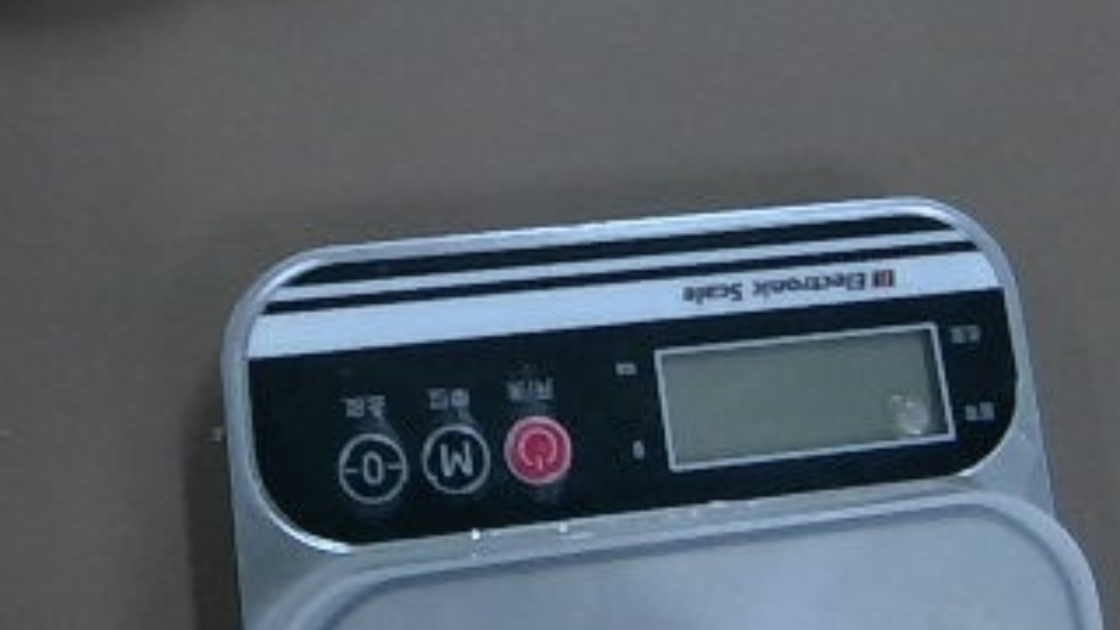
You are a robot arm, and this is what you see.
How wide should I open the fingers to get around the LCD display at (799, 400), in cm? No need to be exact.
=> Around 2cm.
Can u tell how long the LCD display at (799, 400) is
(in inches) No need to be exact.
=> Around 2in.
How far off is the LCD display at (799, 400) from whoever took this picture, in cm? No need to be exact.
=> Around 29cm.
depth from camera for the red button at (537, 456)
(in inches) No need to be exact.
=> Around 11in.
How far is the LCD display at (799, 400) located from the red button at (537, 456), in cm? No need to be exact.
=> Around 5cm.
